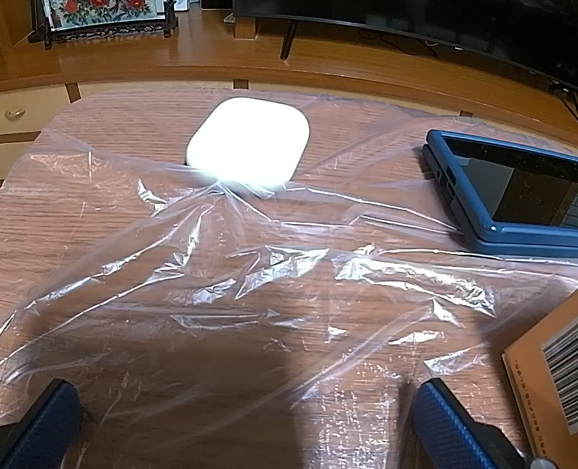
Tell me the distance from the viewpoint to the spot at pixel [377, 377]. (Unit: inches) 4.5 inches
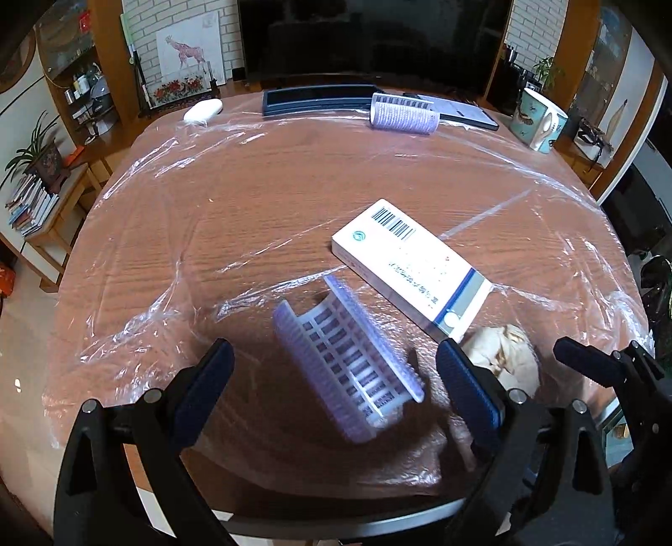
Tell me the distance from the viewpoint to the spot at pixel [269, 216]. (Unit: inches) 7.2 inches
